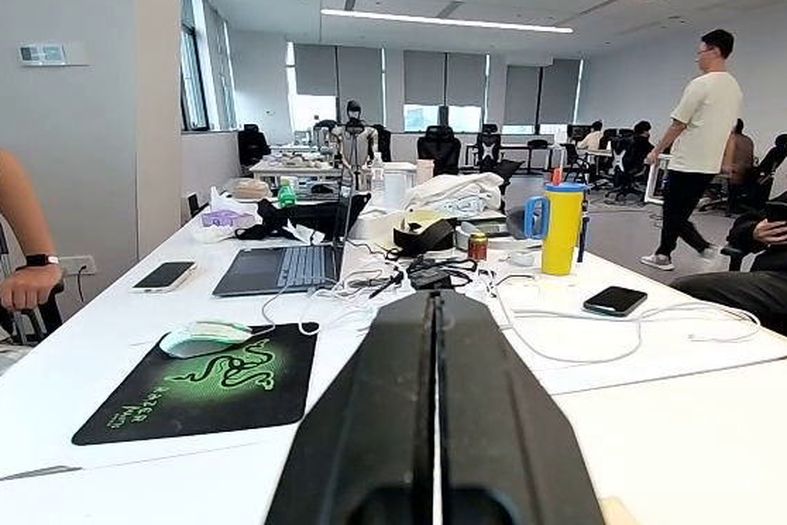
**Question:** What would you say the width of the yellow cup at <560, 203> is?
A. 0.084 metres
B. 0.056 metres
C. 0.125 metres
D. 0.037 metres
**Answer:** C

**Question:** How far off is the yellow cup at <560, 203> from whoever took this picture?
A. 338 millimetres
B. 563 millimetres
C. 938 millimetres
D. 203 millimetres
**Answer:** C

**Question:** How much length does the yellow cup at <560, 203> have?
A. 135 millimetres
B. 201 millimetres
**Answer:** B

